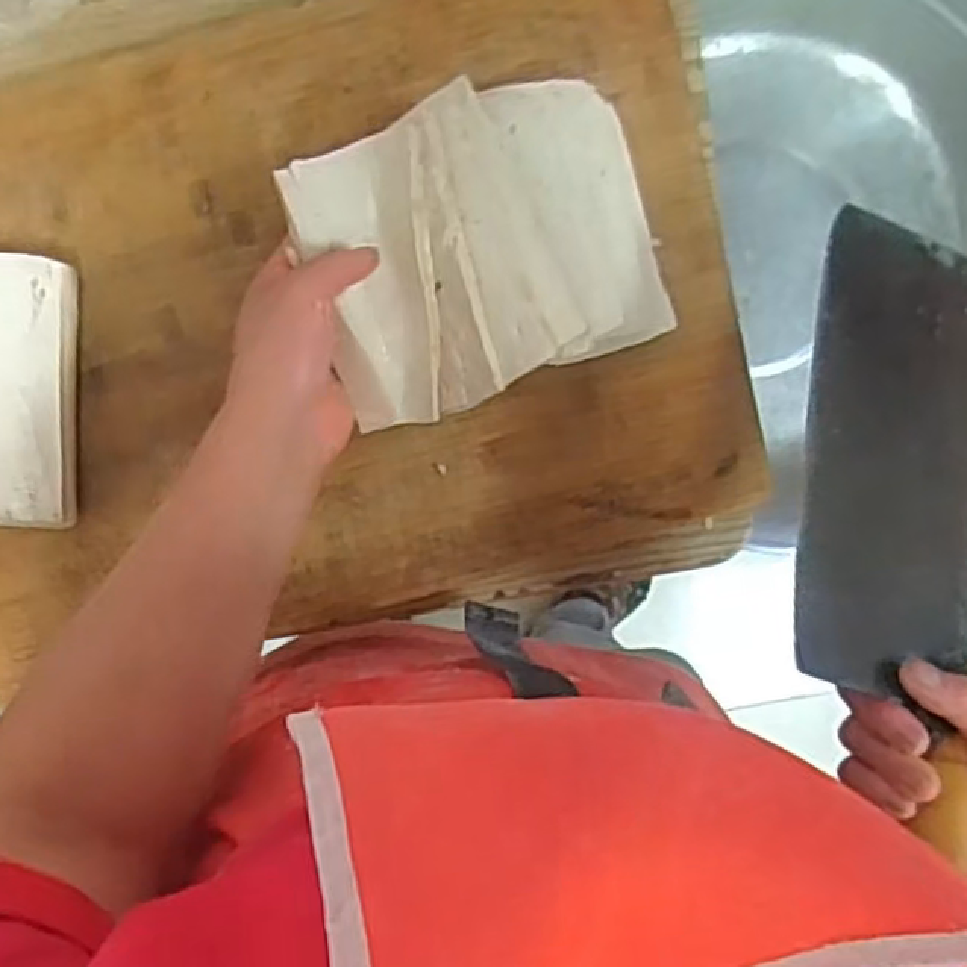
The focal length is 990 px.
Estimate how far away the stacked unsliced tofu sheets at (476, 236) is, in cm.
51.0
